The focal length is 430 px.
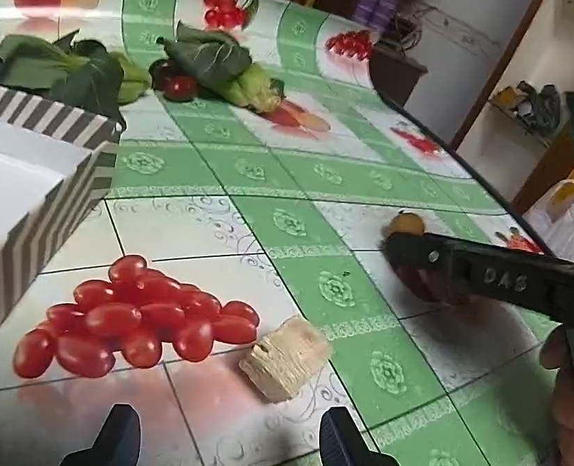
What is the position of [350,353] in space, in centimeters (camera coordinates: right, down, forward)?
(2.9, 5.2, 18.1)

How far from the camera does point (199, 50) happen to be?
12.66 inches

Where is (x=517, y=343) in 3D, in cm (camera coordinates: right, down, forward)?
(16.0, 6.6, 25.4)

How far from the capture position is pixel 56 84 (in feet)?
0.739

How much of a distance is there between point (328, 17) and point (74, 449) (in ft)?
1.831

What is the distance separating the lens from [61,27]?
0.360 meters

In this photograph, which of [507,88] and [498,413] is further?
[507,88]

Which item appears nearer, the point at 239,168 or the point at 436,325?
the point at 436,325

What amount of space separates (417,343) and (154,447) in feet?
0.470

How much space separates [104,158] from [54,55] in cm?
12.7

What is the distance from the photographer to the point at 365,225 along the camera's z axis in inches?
10.89

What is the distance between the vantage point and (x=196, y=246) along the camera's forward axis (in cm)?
19.3

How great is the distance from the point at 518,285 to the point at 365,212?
146 millimetres

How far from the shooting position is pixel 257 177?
0.869ft

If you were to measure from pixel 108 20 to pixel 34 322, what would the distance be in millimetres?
385

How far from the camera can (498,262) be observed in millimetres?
160

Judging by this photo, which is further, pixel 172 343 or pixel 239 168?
pixel 239 168

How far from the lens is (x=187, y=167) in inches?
9.57

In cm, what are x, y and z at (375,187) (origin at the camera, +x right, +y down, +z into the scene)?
(7.0, -3.7, 33.2)

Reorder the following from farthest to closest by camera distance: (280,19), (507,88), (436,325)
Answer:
(507,88) → (280,19) → (436,325)

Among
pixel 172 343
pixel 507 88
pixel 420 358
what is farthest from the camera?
pixel 507 88

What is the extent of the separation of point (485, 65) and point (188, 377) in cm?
165.9

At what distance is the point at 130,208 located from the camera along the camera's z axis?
0.645 feet
